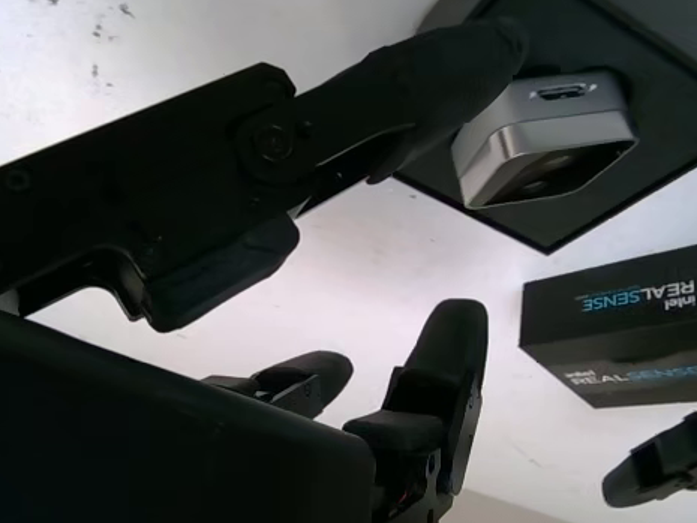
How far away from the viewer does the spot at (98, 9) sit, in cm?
23.4 centimetres
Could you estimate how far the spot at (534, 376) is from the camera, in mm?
424 millimetres
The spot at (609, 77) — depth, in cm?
16.6 centimetres
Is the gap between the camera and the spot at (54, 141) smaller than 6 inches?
no
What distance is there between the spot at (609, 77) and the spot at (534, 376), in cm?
29.7 centimetres
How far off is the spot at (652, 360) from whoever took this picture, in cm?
28.6 centimetres
